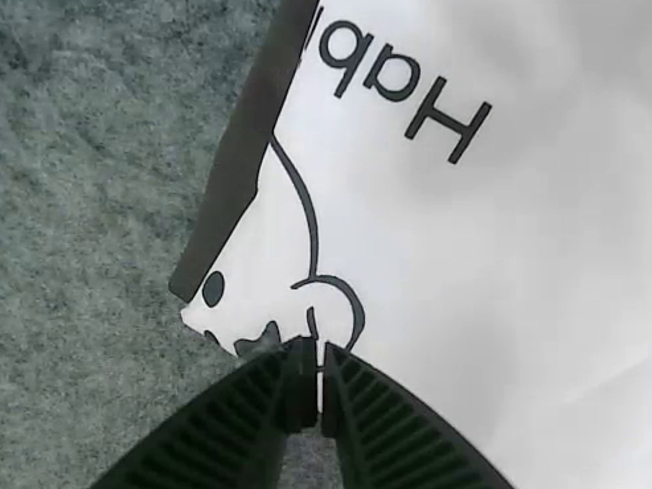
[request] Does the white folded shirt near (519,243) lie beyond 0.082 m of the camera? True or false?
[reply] True.
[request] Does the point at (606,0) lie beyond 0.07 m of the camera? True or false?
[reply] True.
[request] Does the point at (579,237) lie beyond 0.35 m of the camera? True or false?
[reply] False.
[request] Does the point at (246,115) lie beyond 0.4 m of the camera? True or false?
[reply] False.
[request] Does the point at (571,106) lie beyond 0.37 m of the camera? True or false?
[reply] False.
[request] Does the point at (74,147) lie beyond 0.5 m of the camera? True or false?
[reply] False.
